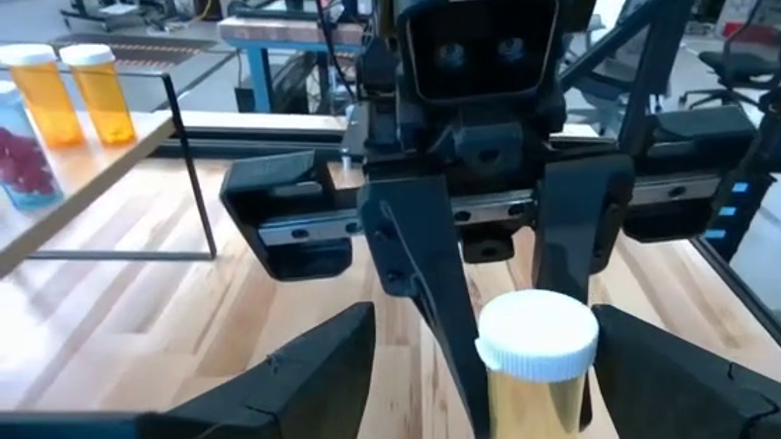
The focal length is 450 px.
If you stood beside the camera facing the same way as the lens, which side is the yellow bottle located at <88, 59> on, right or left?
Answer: left
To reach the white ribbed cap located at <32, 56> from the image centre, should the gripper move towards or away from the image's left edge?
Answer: towards
